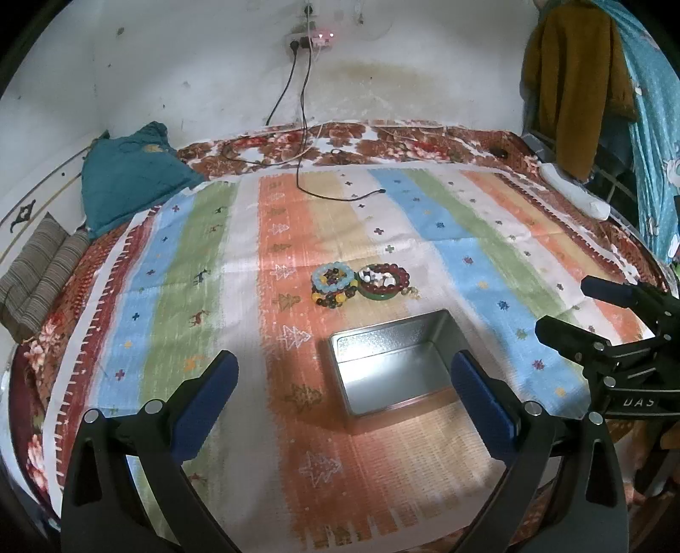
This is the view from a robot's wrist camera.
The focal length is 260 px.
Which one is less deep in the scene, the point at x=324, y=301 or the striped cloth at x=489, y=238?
point at x=324, y=301

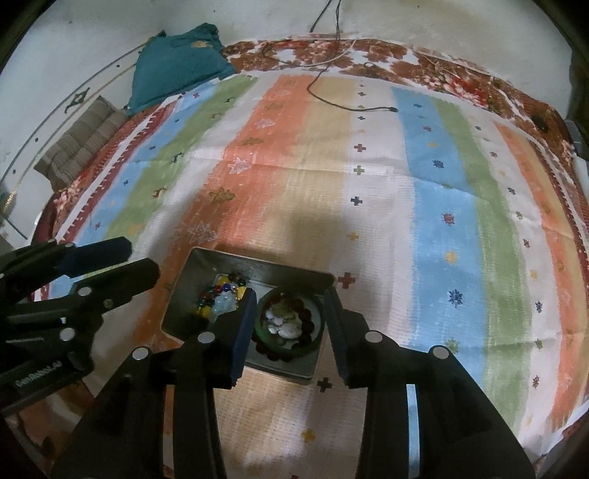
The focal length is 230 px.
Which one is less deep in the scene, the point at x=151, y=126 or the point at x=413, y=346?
point at x=413, y=346

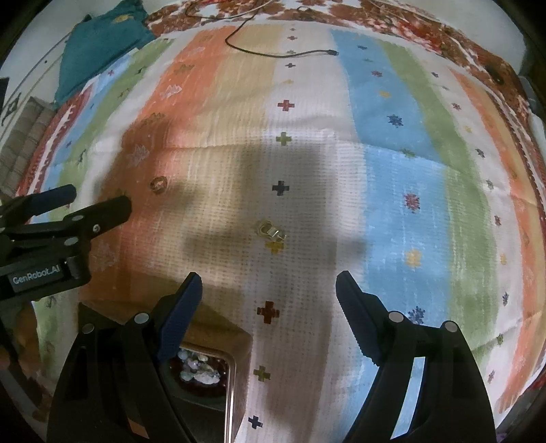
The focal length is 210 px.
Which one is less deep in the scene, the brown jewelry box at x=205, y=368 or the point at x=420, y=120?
brown jewelry box at x=205, y=368

